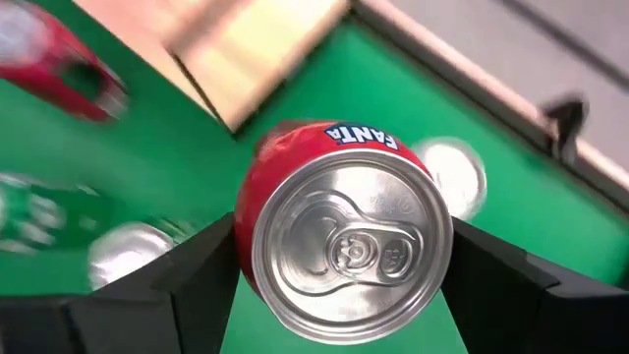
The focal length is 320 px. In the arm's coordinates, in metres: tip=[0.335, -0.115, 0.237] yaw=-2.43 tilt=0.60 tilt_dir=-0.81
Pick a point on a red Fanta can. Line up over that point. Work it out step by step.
Red Fanta can: at (339, 227)
Going straight down, the gripper lands at: (344, 229)
Gap right in the picture ~ -0.003 m
Gap up in the picture ~ -0.002 m
Picture right, in the arm's axes = (cos(yaw), sin(yaw)) = (cos(-2.43), sin(-2.43)) = (-0.757, -0.653)
Picture up, in the arm's axes = (-sin(yaw), cos(yaw)) = (0.653, -0.757)
Move = gap right * picture right + gap up * picture up = -0.003 * (-0.757, -0.653) + (-0.002) * (0.653, -0.757) = (0.001, 0.003) m
Target = tip + move = (0.335, -0.115) + (0.001, 0.003) = (0.336, -0.112) m
Distance to move = sqrt(0.001**2 + 0.003**2) = 0.003 m
Lined up before moving (within 0.02 m)? 0.003 < 0.02, so yes
